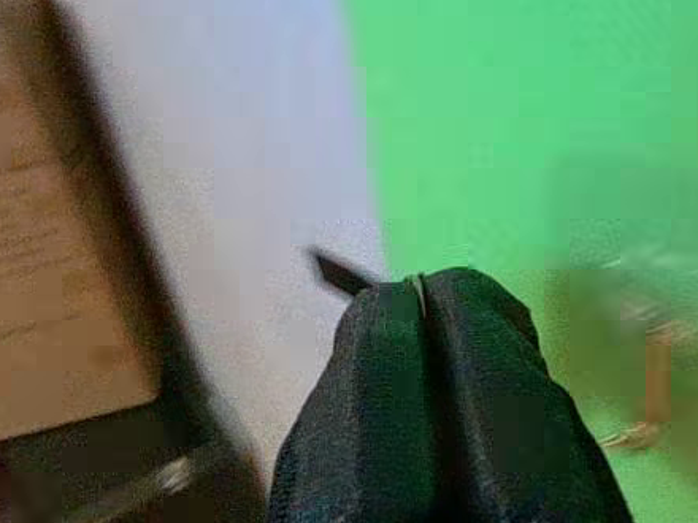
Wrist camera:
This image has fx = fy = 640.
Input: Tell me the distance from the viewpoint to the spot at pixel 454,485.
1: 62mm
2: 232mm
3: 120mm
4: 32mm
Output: 1
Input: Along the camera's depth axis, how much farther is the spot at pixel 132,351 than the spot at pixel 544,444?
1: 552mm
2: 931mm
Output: 1
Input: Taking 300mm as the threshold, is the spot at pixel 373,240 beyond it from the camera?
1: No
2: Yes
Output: 1
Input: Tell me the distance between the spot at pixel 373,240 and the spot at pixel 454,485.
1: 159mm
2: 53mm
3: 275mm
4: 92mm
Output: 1
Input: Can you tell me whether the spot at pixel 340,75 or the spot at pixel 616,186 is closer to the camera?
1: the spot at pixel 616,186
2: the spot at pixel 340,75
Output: 1
